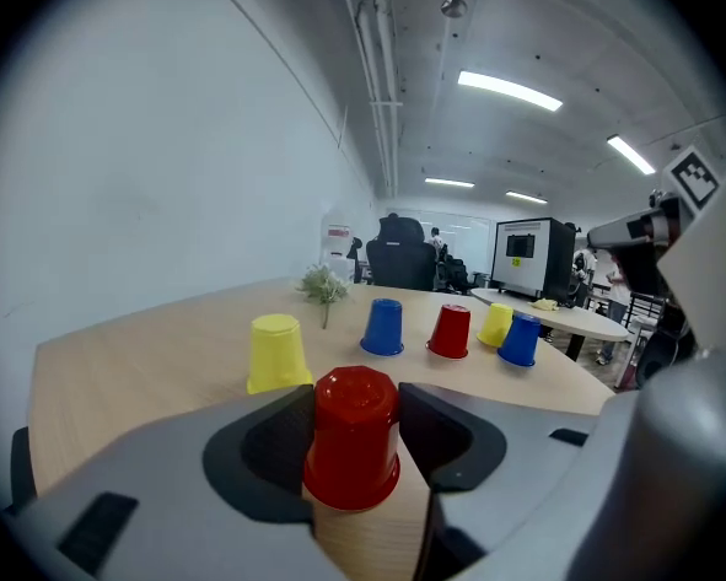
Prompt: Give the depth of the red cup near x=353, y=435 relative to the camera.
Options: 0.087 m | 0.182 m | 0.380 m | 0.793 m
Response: 0.087 m

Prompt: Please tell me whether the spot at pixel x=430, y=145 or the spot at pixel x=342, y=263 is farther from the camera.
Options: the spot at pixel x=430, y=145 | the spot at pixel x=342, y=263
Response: the spot at pixel x=430, y=145

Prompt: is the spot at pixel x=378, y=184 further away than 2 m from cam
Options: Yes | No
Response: Yes

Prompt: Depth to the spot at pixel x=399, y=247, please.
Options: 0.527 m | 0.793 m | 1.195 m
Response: 1.195 m

